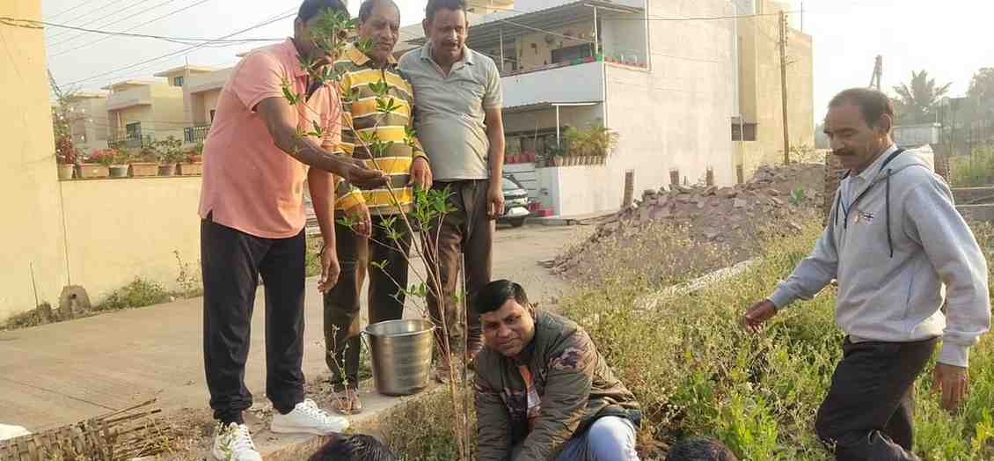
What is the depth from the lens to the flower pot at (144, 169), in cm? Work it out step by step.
Edge pixels: (129, 169), (159, 169)
True span across the line of sight ≈ 31.9 cm
Span in the image = 159 − 129 = 30 px
Focal length ≈ 750 px
Distance = focal length × true span ÷ span in the image = 750 × 31.9 ÷ 30 = 797.5 cm
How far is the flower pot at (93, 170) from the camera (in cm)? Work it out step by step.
Edge pixels: (77, 171), (109, 171)
True span across the line of sight ≈ 32.4 cm
Span in the image = 109 − 77 = 32 px
Distance = focal length × true span ÷ span in the image = 750 × 32.4 ÷ 32 = 759.4 cm
